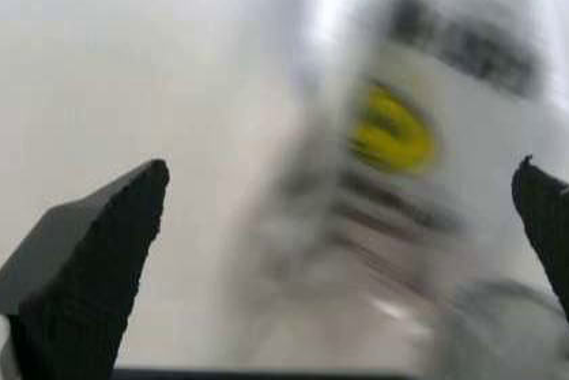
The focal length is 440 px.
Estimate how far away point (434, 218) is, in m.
0.473
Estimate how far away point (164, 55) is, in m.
0.396
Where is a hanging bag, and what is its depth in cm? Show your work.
Location: (414, 134)
Edge pixels: (277, 100), (563, 126)
Size in the image = √((563 − 277)² + (126 − 100)²) = 287 px
Physical size ≈ 27.3 cm
Distance = focal length × physical size / size in the image = 440 × 27.3 / 287 = 41.9 cm
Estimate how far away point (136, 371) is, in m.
0.550
